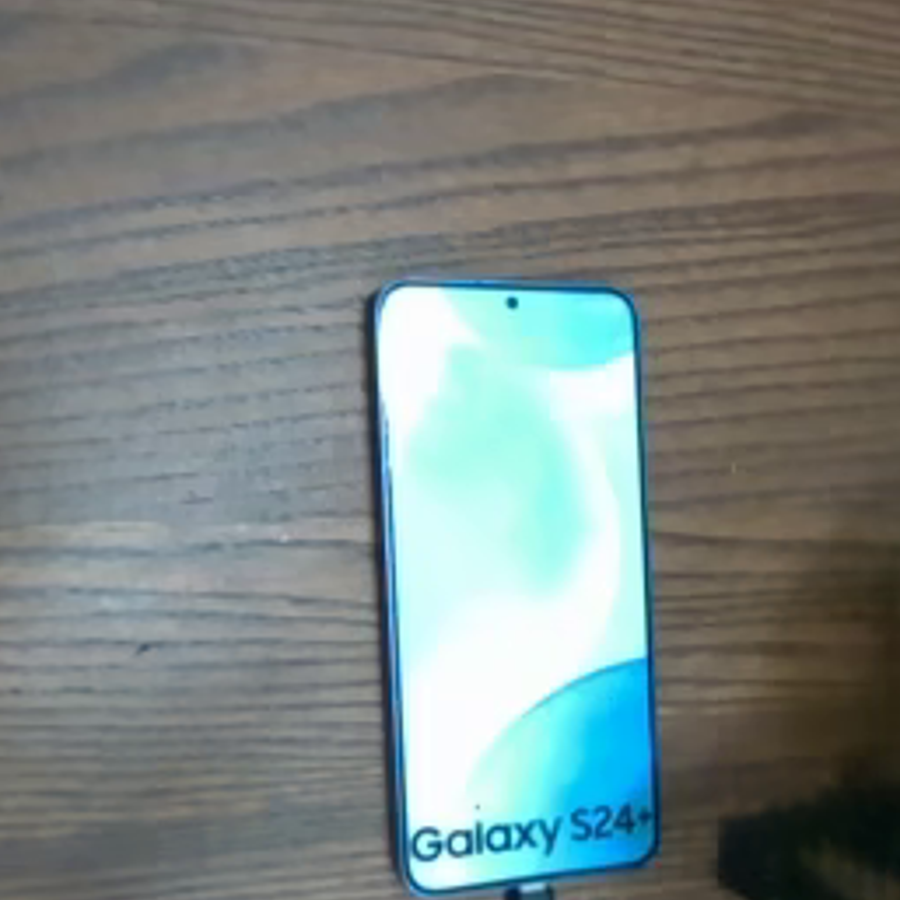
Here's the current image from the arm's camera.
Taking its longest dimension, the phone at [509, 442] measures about 0.156 m.
